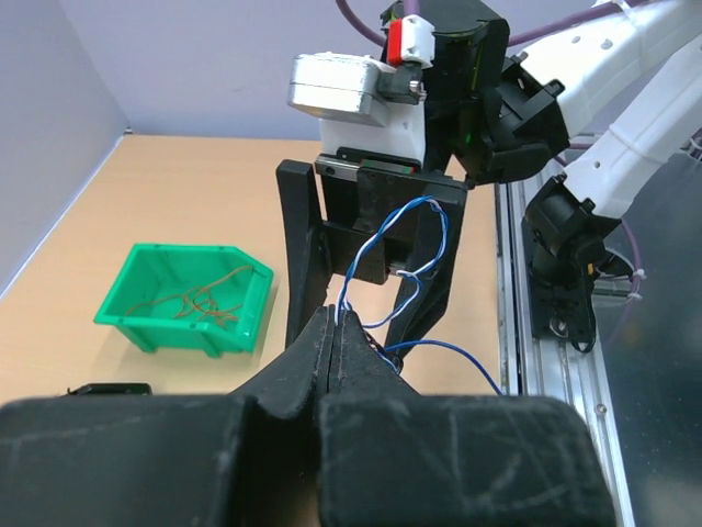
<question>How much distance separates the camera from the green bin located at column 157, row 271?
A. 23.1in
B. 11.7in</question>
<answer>A</answer>
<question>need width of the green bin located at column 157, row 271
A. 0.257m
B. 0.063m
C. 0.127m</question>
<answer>C</answer>
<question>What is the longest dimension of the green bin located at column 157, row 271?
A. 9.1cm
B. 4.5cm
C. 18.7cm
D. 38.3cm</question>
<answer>C</answer>
